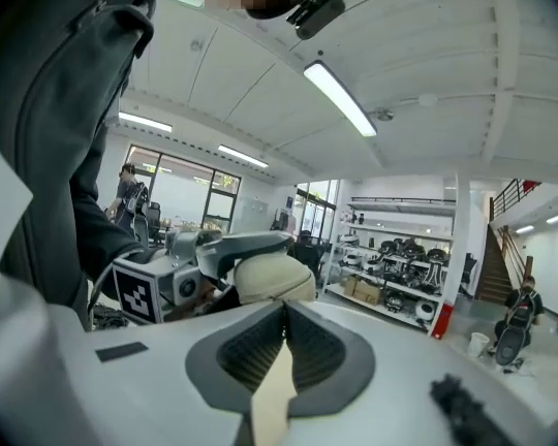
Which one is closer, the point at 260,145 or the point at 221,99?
the point at 221,99

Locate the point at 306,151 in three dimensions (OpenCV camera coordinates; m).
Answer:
(0.590, -1.587, 3.212)

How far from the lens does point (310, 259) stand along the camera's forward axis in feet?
7.943

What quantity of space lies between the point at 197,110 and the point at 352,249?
366.4cm

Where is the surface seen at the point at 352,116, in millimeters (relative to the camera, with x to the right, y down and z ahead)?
(811, -1206, 1432)

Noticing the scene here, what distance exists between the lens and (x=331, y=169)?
374.4 cm

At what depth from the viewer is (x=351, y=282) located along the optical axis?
7.708 ft

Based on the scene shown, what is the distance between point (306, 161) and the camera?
371.7 cm

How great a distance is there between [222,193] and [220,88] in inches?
135.27

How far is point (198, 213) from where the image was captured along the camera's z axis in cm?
452.7

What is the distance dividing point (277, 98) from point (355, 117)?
110.4 cm

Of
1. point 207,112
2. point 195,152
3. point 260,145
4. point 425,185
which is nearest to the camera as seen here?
point 207,112

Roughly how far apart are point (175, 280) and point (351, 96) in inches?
73.16

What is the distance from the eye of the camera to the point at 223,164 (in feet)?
14.873

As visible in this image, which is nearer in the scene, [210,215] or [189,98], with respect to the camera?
[189,98]

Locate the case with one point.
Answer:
(275, 277)

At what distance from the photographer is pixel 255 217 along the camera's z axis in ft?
16.426

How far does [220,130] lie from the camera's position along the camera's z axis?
8.547 feet
